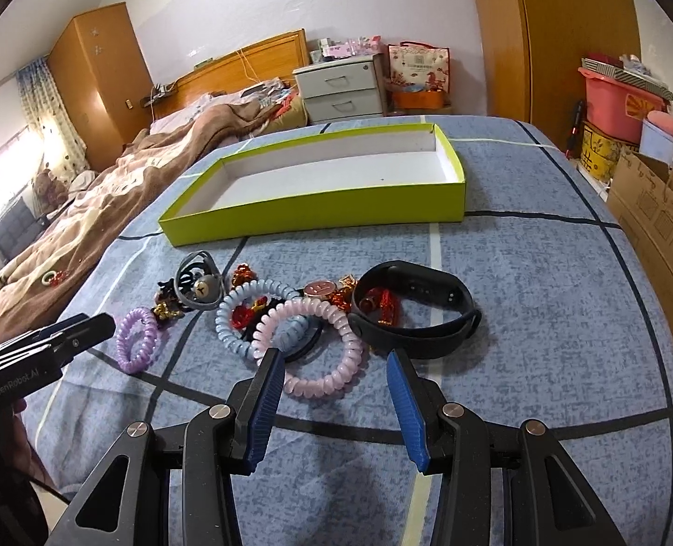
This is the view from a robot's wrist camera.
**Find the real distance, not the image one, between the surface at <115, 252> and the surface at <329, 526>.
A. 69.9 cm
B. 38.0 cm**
B

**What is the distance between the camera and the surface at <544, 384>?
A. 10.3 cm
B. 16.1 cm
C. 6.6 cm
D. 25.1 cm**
A

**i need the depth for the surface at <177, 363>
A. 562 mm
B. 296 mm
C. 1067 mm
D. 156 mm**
D

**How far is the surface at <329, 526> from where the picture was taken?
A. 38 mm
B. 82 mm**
B

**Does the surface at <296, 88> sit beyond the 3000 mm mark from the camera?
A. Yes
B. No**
B

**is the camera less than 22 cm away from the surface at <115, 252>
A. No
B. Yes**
A

